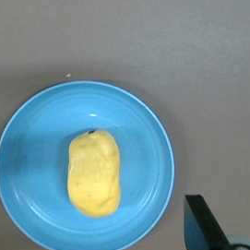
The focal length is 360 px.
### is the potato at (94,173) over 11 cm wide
No.

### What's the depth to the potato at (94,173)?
Approximately 36.5 cm.

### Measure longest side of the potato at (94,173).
Approximately 9.0 cm.

